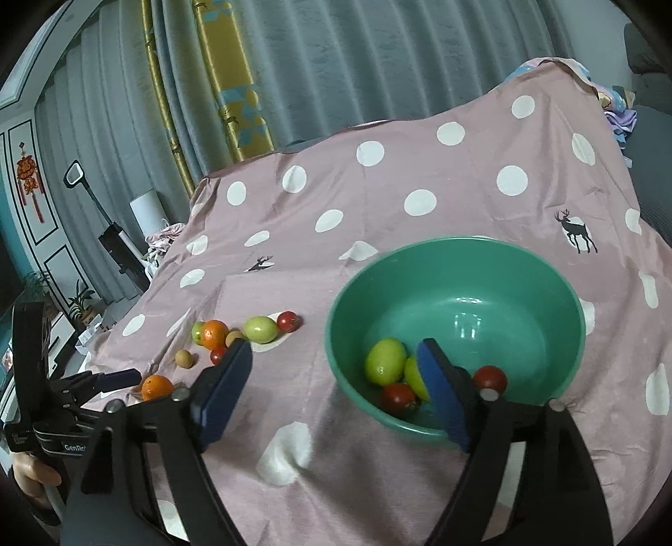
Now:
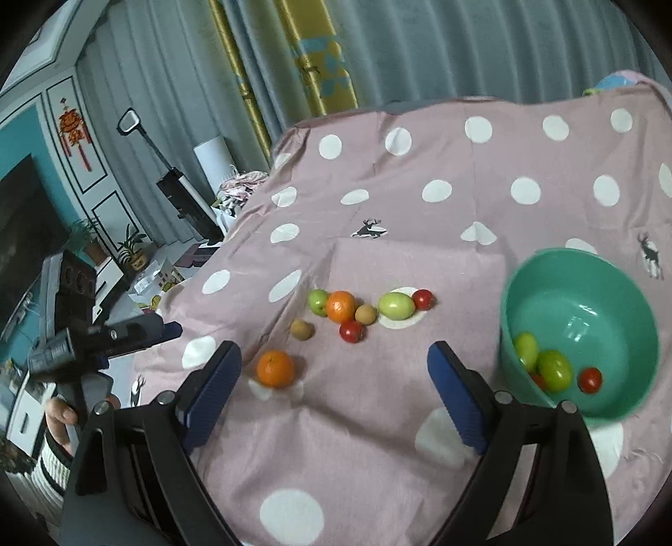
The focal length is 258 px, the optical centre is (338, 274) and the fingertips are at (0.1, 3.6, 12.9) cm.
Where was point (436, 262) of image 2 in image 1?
[306, 284]
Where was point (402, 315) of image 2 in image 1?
[265, 338]
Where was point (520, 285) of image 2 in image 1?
[381, 290]
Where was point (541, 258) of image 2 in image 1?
[398, 255]
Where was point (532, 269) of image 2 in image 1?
[390, 269]
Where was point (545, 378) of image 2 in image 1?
[412, 386]
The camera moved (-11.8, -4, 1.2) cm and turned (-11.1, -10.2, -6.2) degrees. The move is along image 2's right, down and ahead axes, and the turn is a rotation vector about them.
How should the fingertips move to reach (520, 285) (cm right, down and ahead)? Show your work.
In image 1: (381, 290)
Lens distortion: too large to triangulate
Depth ~ 23.2 cm
Right of the camera ~ 20.1 cm
Down from the camera ~ 1.2 cm
From the fingertips = (right, down, depth) - fingertips = (20.1, 1.2, 23.2) - (0.1, 3.6, 12.9) = (20.0, -2.4, 10.3) cm
Between the fingers? no
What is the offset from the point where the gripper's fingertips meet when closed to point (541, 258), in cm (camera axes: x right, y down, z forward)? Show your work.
In image 1: (398, 255)
Lens distortion: too large to triangulate
Depth ~ 22.3 cm
Right of the camera ~ 22.8 cm
Down from the camera ~ -1.9 cm
From the fingertips = (right, down, depth) - fingertips = (22.8, -1.9, 22.3) - (0.1, 3.6, 12.9) = (22.7, -5.5, 9.4) cm
Between the fingers? no
